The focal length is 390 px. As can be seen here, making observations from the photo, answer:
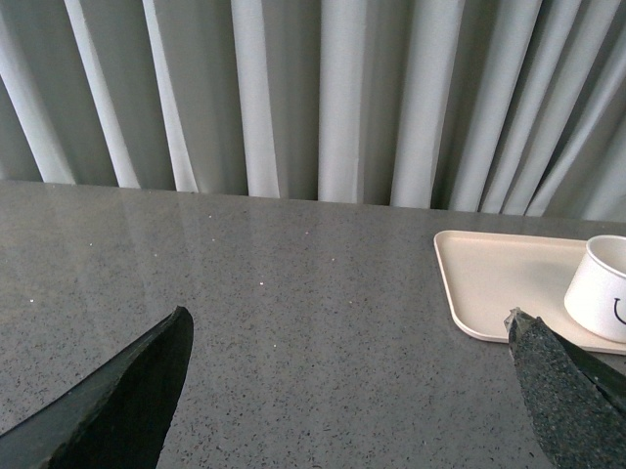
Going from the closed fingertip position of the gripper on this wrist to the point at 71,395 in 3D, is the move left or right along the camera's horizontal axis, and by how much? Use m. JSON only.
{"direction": "left", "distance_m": 0.051}

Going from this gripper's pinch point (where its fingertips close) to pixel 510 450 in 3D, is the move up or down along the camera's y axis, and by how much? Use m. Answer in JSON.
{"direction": "down", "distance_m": 0.151}

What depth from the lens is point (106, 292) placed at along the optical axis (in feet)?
1.568

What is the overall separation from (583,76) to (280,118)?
1.429 feet

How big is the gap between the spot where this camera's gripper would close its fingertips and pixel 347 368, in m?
0.303

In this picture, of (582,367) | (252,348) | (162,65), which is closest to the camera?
(582,367)

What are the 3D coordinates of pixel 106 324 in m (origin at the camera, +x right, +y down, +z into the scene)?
(-0.229, 0.094, 0.430)

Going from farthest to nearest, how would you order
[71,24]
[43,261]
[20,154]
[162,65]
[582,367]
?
[20,154] → [71,24] → [162,65] → [43,261] → [582,367]

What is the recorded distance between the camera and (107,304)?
460mm

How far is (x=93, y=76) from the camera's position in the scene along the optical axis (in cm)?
60.9

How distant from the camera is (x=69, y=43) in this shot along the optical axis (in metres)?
0.633

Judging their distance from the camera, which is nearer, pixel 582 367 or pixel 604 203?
pixel 582 367

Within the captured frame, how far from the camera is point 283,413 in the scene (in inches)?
13.42

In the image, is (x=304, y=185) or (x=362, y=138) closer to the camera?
(x=362, y=138)

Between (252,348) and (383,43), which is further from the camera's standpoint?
(383,43)

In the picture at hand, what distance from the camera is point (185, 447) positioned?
31.4cm

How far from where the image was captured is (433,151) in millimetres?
637

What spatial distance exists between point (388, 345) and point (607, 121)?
49.7cm

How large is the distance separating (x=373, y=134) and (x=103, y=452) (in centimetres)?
63.6

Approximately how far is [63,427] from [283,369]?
0.336 meters

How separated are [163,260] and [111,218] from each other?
6.76 inches

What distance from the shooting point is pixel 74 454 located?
59mm

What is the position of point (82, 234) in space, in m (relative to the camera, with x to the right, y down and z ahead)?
(-0.353, -0.010, 0.595)

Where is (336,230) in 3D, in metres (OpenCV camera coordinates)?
(0.039, -0.017, 0.618)

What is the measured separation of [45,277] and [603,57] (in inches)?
31.63

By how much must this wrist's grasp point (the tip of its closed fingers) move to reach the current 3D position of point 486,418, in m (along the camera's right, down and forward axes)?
(0.144, 0.135, 0.239)

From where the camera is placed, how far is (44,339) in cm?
41.1
